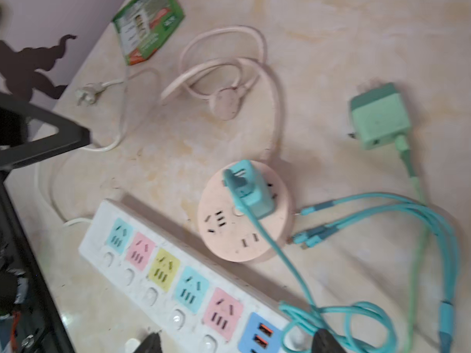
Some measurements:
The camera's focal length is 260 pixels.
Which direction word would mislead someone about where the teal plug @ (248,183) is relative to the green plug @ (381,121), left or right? right
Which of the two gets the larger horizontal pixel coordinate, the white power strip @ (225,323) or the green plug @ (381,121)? the green plug
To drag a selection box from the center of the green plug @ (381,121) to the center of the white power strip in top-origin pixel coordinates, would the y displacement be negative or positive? positive
